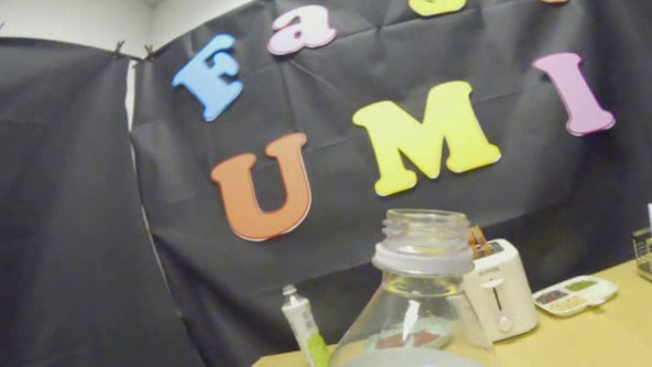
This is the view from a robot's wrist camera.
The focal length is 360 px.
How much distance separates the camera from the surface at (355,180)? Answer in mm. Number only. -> 943
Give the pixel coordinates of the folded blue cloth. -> not visible
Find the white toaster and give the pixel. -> (501,288)
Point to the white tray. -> (574,295)
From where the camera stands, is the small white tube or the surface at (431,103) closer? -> small white tube
